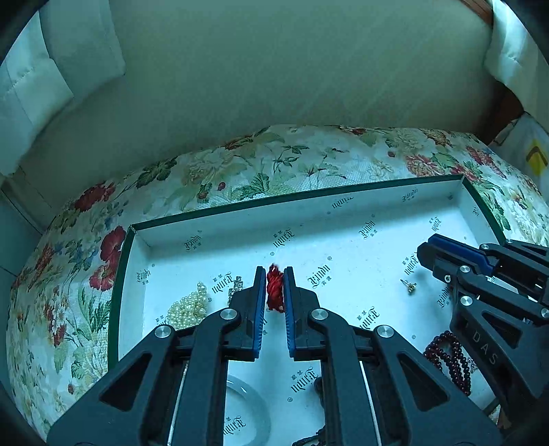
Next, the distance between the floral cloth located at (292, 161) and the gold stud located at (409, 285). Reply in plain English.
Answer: The gold stud located at (409, 285) lies at a distance from the floral cloth located at (292, 161) of about 17.3 centimeters.
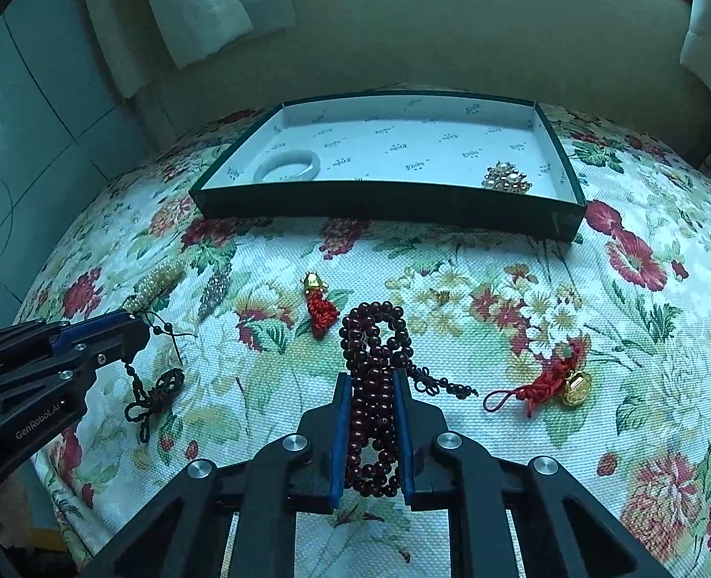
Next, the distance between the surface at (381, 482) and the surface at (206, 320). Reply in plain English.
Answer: The surface at (206, 320) lies at a distance from the surface at (381, 482) of about 16.5 centimeters.
